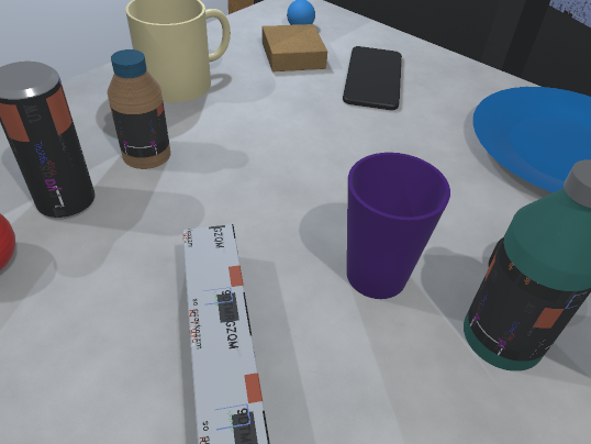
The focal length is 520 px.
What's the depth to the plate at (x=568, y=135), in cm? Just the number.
62.8

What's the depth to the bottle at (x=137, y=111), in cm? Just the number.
50.3

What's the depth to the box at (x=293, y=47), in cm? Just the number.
70.2

